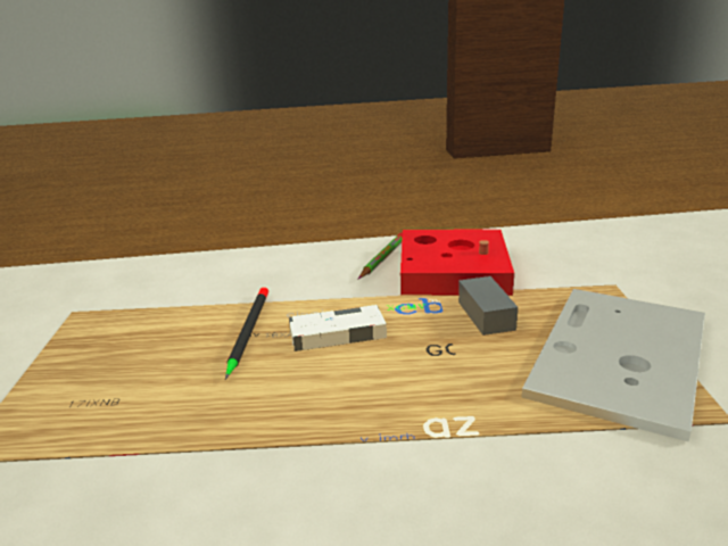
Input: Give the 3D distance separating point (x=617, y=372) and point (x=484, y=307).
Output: About 117 millimeters.
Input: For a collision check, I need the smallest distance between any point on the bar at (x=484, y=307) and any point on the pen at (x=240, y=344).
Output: About 182 millimeters.
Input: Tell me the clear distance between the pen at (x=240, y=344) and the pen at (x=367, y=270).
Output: About 89 millimeters.
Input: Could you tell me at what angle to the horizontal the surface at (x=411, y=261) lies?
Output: About 1°.
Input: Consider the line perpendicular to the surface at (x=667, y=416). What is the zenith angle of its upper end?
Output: About 0°.
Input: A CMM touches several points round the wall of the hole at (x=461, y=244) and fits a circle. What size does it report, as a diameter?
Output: About 28 millimeters.
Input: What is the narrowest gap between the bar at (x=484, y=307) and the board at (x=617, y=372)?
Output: About 30 millimeters.
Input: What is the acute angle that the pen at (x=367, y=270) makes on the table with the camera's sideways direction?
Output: About 65°.
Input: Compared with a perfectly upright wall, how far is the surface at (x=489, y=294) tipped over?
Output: About 90°.
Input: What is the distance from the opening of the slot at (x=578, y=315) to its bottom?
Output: About 7 millimeters.
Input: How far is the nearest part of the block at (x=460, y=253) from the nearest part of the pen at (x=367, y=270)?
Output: About 7 millimeters.
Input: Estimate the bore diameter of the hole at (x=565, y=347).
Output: About 18 millimeters.
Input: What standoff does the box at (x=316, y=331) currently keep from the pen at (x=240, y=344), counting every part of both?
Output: About 32 millimeters.
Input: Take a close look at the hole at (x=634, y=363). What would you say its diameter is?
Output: About 23 millimeters.
